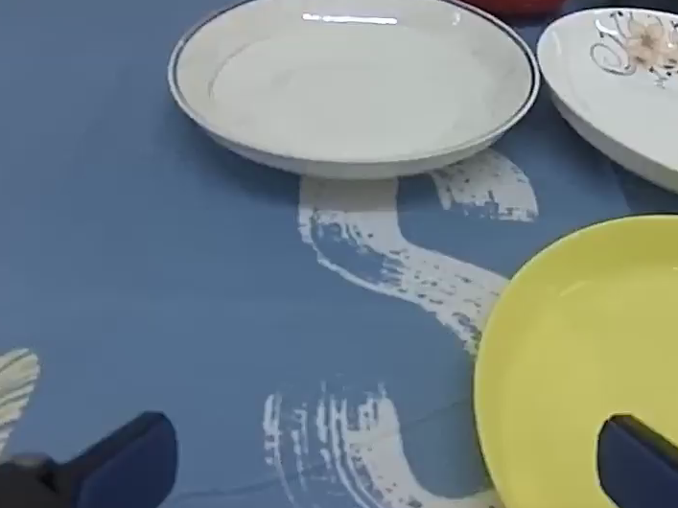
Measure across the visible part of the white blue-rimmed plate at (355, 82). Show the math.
Real span ≈ 17.2 cm
Opposite edges: (169, 83), (539, 83)
Span in pixels = 539 − 169 = 370 px
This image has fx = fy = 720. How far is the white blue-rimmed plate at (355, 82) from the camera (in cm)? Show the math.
Distance = focal length × real span ÷ span in pixels = 720 × 17.2 ÷ 370 = 33.5 cm
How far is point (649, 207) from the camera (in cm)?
31.0
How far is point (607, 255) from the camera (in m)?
0.268
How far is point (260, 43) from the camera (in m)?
0.371
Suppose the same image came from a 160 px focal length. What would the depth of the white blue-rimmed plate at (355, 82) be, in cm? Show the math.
Distance = focal length × real span ÷ span in pixels = 160 × 17.2 ÷ 370 = 7.4 cm
